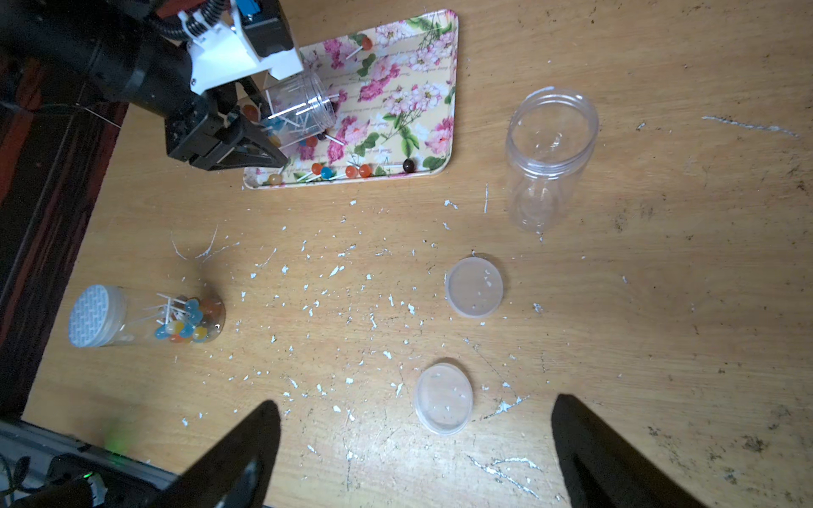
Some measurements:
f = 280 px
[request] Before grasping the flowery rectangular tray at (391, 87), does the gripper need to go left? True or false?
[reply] True.
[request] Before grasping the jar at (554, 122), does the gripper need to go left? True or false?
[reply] False.
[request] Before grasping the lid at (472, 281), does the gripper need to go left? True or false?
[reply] False.
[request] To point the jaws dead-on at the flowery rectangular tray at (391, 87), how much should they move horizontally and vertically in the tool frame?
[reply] Left: 3.0 centimeters / up: 10.1 centimeters.
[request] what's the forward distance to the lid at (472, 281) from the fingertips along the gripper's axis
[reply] 17.2 centimeters.
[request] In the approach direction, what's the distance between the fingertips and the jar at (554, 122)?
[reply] 13.5 centimeters.
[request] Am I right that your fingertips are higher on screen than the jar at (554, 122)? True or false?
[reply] False.
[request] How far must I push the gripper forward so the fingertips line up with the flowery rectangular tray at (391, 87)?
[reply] 35.5 centimeters.
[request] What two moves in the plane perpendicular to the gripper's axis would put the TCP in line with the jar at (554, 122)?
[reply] Right: 9.0 centimeters / up: 7.6 centimeters.
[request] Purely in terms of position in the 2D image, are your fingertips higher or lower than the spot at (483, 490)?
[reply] Higher.
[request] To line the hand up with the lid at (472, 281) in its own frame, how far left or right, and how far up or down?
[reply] Right: 5.7 centimeters / down: 5.9 centimeters.
